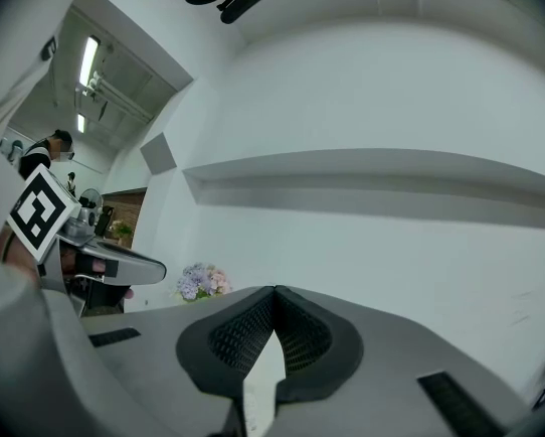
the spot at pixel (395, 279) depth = 38.2 cm.
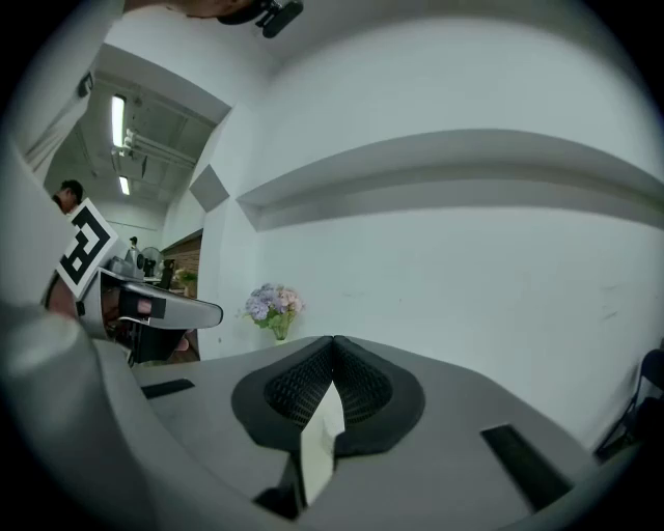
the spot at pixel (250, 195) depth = 70.4 cm.
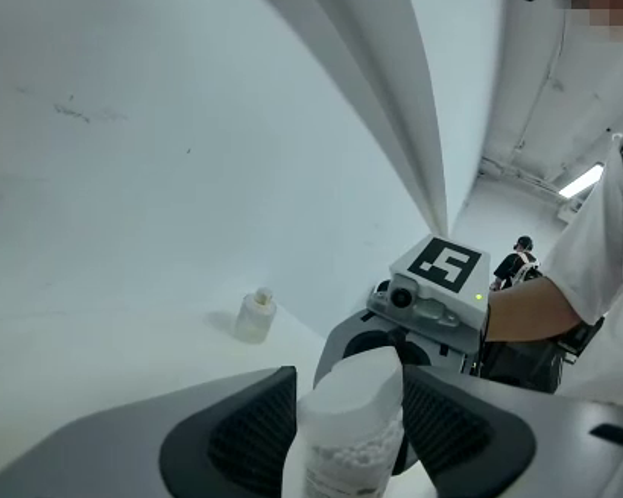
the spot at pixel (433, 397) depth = 6.9 cm.
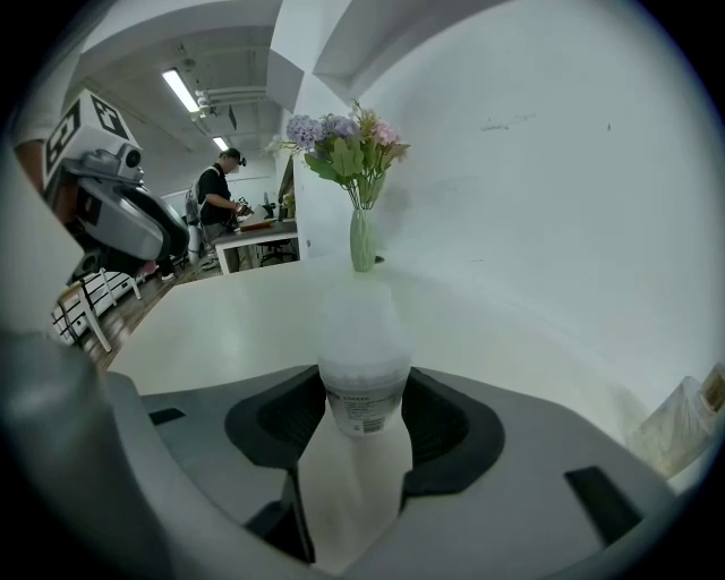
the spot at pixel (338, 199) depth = 66.6 cm.
